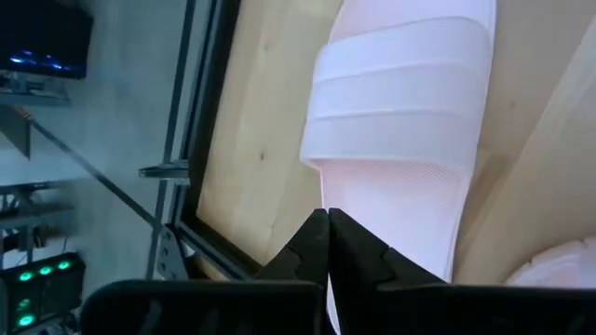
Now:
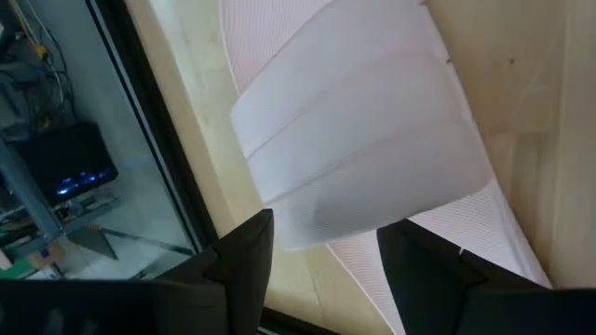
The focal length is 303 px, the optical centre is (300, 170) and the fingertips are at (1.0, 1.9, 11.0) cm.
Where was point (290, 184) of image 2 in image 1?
[336, 113]
